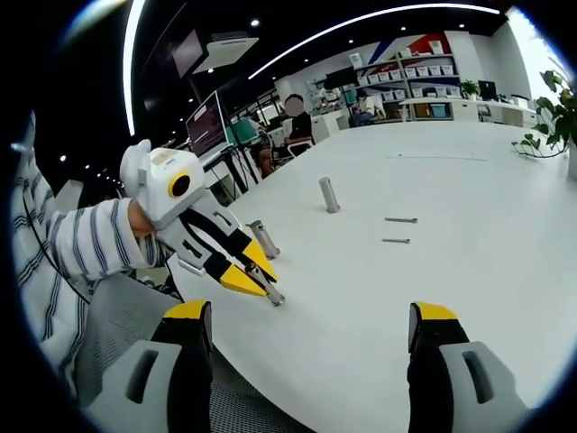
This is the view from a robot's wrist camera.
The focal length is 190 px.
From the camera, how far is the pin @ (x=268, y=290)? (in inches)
I'd say 7.6 in.
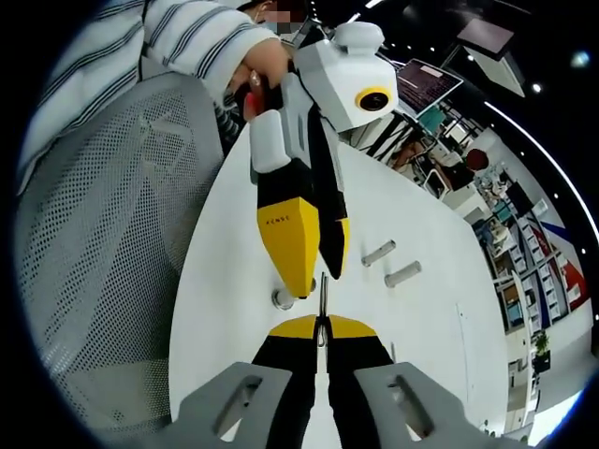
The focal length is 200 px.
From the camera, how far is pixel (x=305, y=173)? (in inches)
I'd say 4.1 in.
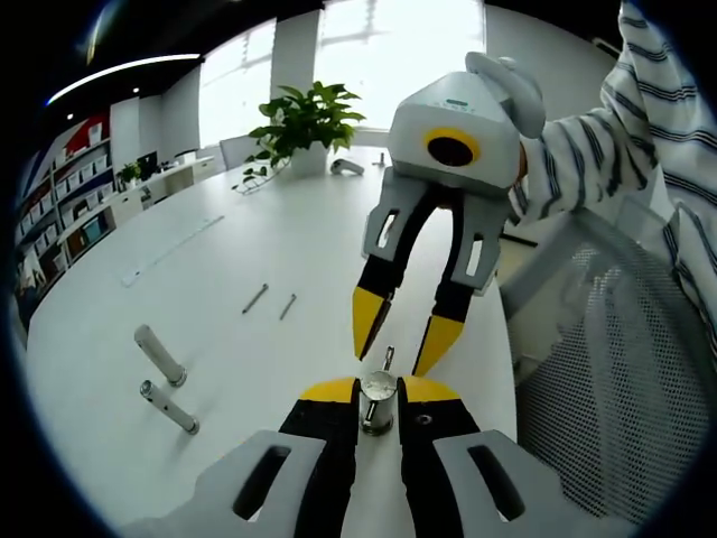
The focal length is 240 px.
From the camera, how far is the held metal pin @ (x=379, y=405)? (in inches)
I'd say 4.6 in.
